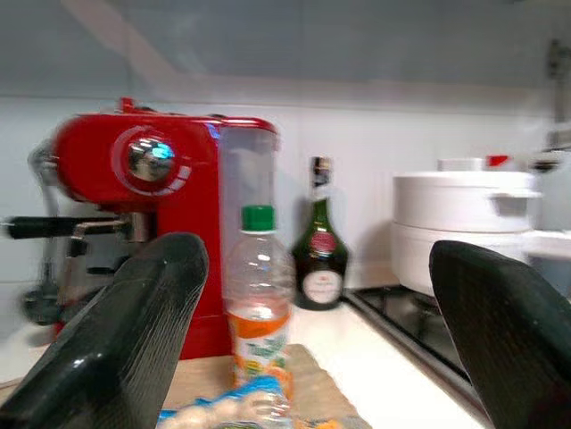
What's the green cap's width?
roughly 26mm
What's the straight distance from the green cap at (256, 218) over to the bottle at (319, 254)?
Looks like 283mm.
Given the green cap and the bottle at (319, 254), return the one farther from the camera.
Farther: the bottle
